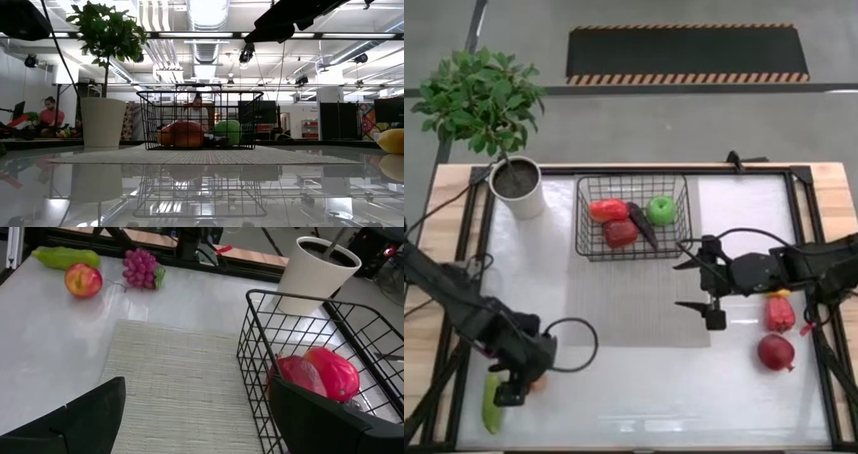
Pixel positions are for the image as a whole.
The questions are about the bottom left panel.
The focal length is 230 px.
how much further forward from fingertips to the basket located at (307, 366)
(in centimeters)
19.3 cm
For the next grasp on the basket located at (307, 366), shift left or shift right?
right
